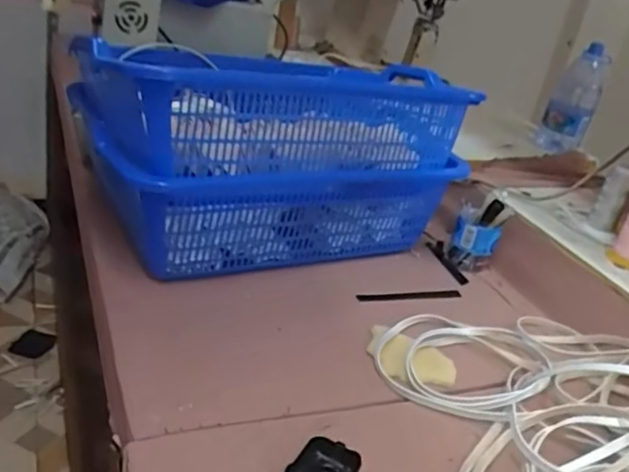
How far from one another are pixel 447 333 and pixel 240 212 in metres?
0.305

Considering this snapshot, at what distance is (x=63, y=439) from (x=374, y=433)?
100.1cm

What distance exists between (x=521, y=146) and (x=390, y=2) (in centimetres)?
53.7

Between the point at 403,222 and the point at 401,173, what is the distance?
104 millimetres

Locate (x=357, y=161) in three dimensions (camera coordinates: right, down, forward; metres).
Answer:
(0.058, -0.101, 0.844)

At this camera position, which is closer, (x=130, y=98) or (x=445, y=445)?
(x=445, y=445)

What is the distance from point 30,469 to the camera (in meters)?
1.332

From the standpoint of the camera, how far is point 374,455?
608mm

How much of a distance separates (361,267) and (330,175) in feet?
0.584

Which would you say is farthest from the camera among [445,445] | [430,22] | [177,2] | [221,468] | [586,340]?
[430,22]

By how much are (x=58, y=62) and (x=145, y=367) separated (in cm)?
138.4

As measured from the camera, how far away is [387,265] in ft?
3.130

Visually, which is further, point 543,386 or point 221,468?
point 543,386

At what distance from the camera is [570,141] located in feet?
4.480

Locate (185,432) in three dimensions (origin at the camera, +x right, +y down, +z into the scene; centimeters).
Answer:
(-12.1, 18.5, 59.0)

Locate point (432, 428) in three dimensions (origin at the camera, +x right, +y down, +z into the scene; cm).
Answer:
(12.3, 20.0, 65.3)

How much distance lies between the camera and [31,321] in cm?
166.8

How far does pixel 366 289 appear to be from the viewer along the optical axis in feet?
2.902

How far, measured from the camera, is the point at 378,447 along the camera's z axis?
2.038 ft

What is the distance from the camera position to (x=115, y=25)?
1018 millimetres

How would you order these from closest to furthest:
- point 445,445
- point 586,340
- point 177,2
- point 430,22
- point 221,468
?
point 221,468, point 445,445, point 586,340, point 177,2, point 430,22

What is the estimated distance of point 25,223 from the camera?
6.465 feet

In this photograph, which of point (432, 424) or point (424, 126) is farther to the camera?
point (424, 126)
